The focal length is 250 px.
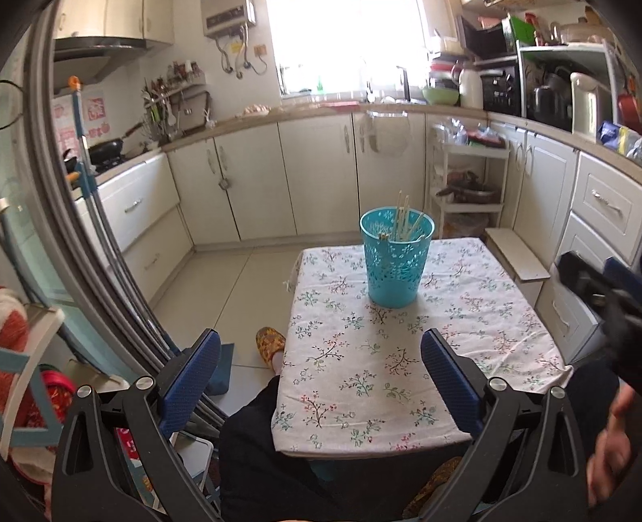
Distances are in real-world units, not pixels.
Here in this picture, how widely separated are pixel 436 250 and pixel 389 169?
733mm

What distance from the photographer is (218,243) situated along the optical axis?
1.52 metres

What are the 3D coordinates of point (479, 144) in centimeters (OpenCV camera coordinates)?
(67.9, -49.9, 82.0)

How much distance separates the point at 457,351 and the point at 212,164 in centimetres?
137.7

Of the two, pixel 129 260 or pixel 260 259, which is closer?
pixel 129 260

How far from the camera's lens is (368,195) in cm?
127.0

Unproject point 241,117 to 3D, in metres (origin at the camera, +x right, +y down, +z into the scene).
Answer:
(-0.441, -0.795, 1.169)

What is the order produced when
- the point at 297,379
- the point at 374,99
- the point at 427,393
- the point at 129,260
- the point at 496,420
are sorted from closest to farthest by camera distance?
the point at 496,420 < the point at 427,393 < the point at 297,379 < the point at 129,260 < the point at 374,99

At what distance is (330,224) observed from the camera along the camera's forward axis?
4.581 ft

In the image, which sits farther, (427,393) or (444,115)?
(444,115)

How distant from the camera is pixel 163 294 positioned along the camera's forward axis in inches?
48.42

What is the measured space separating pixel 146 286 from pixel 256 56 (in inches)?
63.80

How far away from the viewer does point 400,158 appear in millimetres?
1132

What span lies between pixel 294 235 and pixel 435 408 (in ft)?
4.17

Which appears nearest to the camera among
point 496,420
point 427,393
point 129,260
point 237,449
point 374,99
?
point 496,420

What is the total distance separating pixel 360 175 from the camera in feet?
3.97

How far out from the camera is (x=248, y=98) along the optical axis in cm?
142.2

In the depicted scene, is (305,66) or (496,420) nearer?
(496,420)

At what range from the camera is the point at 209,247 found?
154.3 centimetres

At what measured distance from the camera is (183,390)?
0.233 feet

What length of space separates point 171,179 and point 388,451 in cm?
157.1

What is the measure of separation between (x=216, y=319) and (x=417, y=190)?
1.20 meters

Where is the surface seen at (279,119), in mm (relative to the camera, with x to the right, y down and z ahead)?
(-201, -693, 1073)
